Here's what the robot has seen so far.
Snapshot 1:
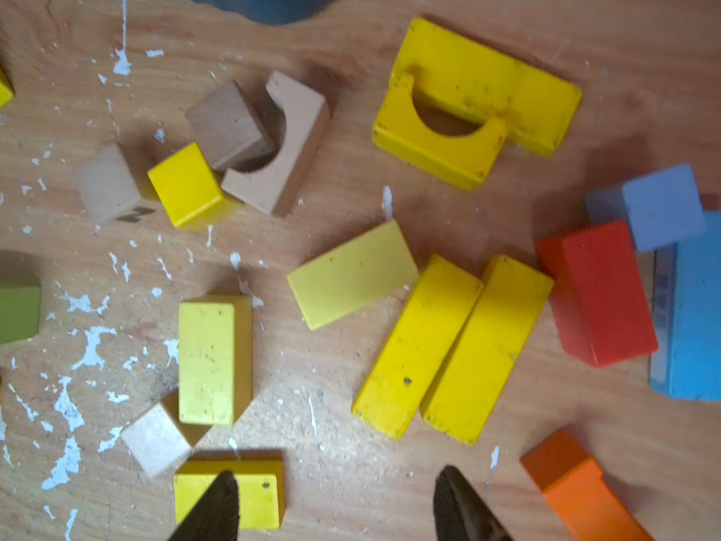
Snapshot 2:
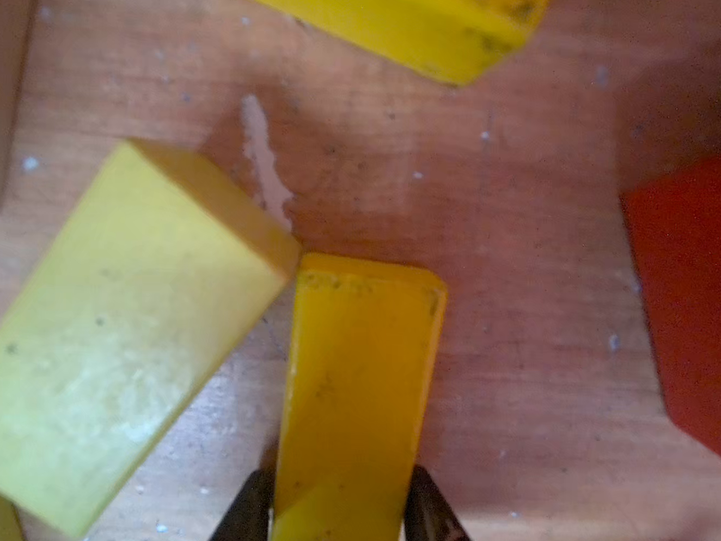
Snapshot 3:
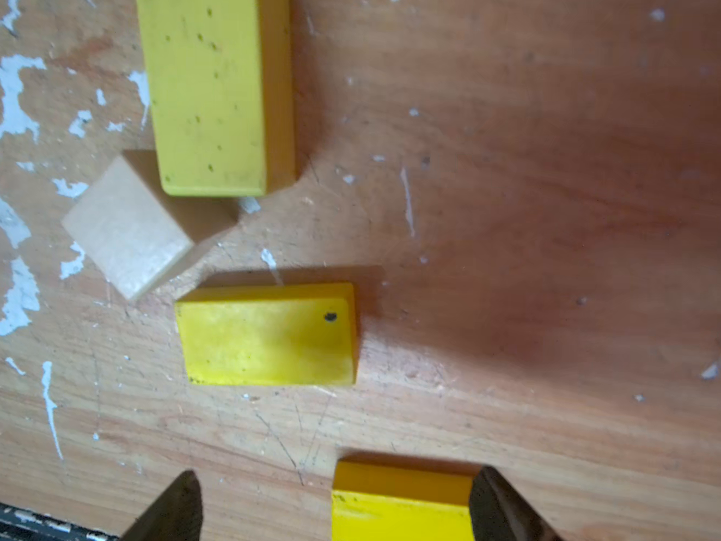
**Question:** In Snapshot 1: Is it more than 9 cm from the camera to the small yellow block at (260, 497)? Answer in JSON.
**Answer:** {"result": true}

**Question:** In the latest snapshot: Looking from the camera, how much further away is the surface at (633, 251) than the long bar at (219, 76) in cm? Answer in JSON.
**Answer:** {"result_cm": 3.0}

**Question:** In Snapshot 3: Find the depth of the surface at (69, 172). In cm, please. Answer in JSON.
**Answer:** {"result_cm": 12.7}

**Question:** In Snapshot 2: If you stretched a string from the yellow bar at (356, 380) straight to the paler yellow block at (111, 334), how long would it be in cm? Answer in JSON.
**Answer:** {"result_cm": 4.4}

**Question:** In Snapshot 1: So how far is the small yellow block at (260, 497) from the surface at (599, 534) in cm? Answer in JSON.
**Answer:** {"result_cm": 17.7}

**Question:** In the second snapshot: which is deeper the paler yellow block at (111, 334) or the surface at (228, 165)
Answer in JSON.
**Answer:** {"result": "surface at (228, 165)"}

